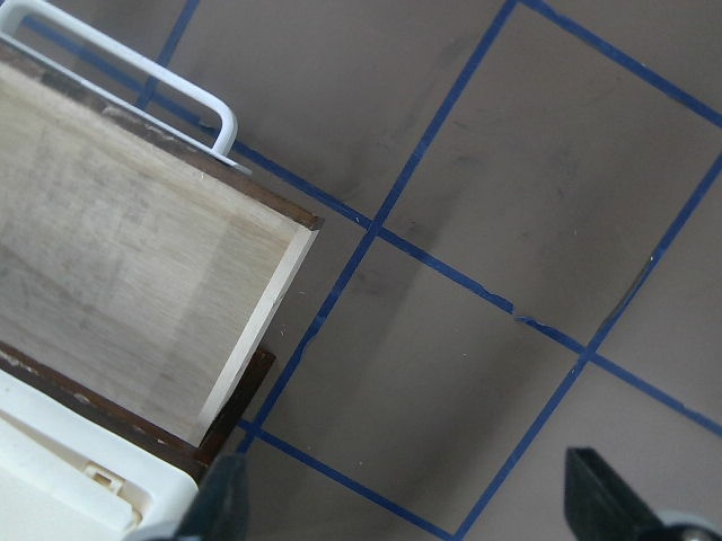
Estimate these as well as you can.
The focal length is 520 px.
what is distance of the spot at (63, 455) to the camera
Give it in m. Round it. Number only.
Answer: 0.29
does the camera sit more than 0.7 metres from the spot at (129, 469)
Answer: No
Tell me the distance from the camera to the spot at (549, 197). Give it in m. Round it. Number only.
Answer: 0.48
